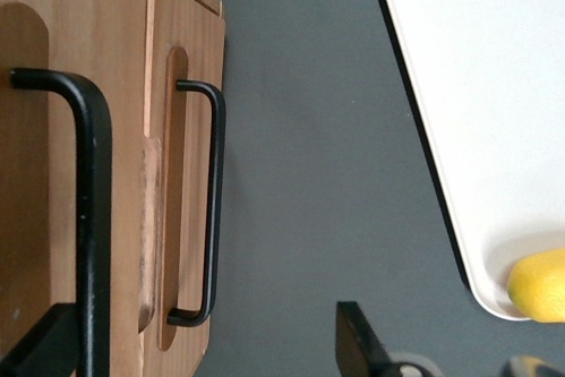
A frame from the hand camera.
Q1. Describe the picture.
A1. Wooden fronts with black handles stand on the left of a grey surface, with a white tray holding a yellow, lemon-like object on the right and black gripper parts at the bottom edge.

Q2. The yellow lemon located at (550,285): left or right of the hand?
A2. The yellow lemon located at (550,285)? right.

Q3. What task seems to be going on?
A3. The gripper may be about to open a wooden drawer or handle the yellow object, but the exact task isn't clear.

